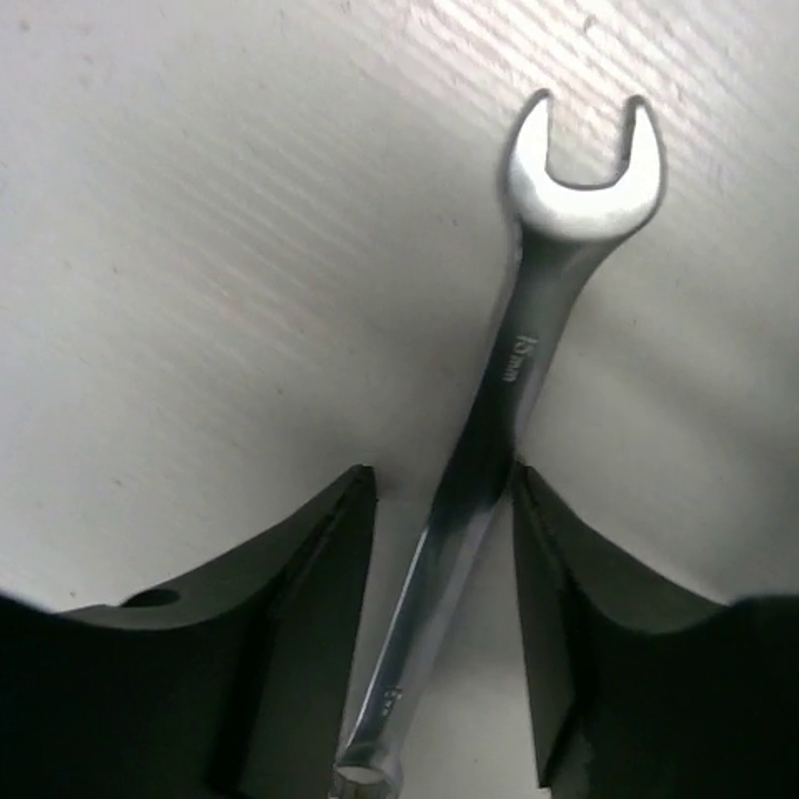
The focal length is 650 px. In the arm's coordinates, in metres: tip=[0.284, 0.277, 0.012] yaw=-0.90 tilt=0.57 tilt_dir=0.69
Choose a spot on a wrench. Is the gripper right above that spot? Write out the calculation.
Wrench: at (511, 368)
Spot straight below the gripper: (442, 481)
Gap right in the picture ~ 0.015 m
Gap up in the picture ~ 0.027 m
Picture right, in the arm's axes = (cos(yaw), sin(yaw)) = (cos(-0.90), sin(-0.90)) = (0.622, -0.783)
Picture up, in the arm's axes = (-sin(yaw), cos(yaw)) = (0.783, 0.622)
Move = gap right * picture right + gap up * picture up = 0.015 * (0.622, -0.783) + 0.027 * (0.783, 0.622) = (0.030, 0.005) m
Goal = tip + move = (0.284, 0.277) + (0.030, 0.005) = (0.314, 0.282) m
Length of the move = sqrt(0.030**2 + 0.005**2) = 0.030 m
Lined up (within 0.02 m)? 0.030 >= 0.02, so no
